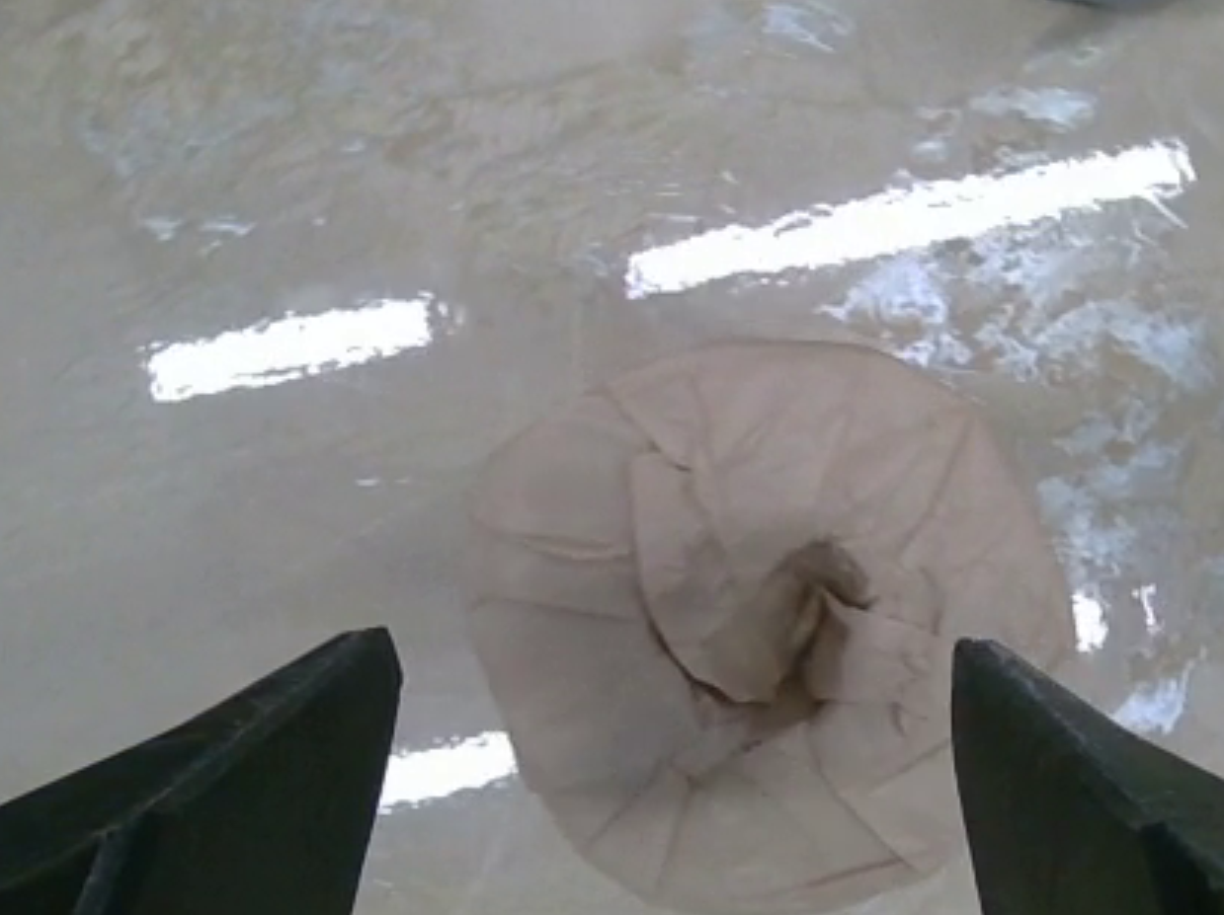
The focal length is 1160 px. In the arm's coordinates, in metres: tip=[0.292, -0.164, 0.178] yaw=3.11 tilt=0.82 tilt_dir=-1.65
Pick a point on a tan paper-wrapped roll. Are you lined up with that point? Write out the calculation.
Tan paper-wrapped roll: pixel (736, 555)
Spot straight below the gripper: (665, 610)
Offset right in the picture ≈ 0.013 m
Offset up in the picture ≈ 0.009 m
Picture right, in the arm's axes = (cos(yaw), sin(yaw)) = (cos(3.11), sin(3.11)) = (-1.000, 0.032)
Picture up, in the arm's axes = (-sin(yaw), cos(yaw)) = (-0.032, -1.000)
Move = offset right × picture right + offset up × picture up = 0.013 × (-1.000, 0.032) + 0.009 × (-0.032, -1.000) = (-0.013, -0.009) m
New position = tip + move = (0.292, -0.164) + (-0.013, -0.009) = (0.279, -0.173) m
Distance to move = √((-0.013)² + (-0.009)²) = 0.016 m
Lined up (within 0.02 m)? 0.016 < 0.02, so yes
